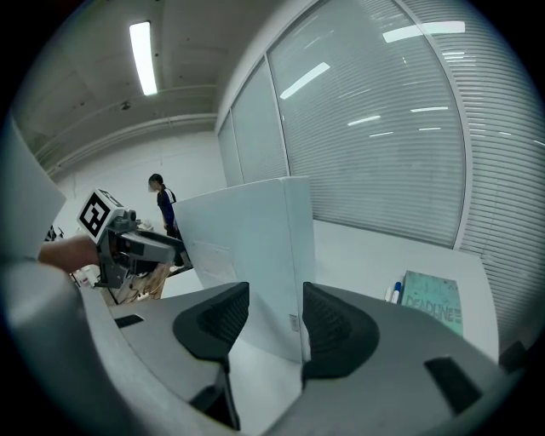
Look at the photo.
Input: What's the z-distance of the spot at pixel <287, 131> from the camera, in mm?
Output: 941
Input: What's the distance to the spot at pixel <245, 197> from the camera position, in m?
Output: 0.09
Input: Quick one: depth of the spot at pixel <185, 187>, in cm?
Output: 260
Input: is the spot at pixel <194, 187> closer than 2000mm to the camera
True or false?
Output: False
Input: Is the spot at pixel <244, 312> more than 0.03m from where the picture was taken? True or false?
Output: True
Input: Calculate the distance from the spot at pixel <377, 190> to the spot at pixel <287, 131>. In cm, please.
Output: 81
